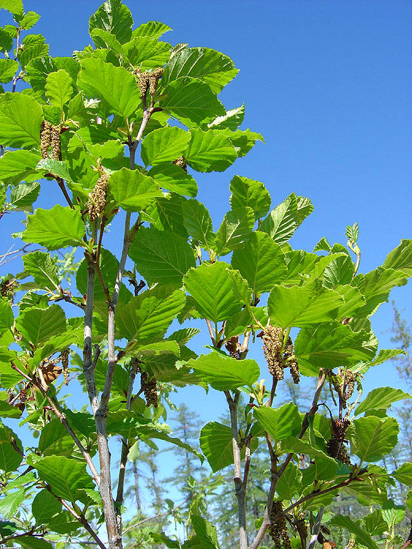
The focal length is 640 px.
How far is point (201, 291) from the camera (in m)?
0.578
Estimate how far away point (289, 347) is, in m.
0.559
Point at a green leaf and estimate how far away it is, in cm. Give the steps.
Position in the image: (330, 347)
Endpoints: (294, 351), (374, 349)
Span in the image = √((374 − 294)² + (351 − 349)²) = 80 px
True span ≈ 6.8 cm
Depth = focal length × true span ÷ span in the image = 640 × 6.8 ÷ 80 = 54.4 cm
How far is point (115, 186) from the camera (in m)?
0.578
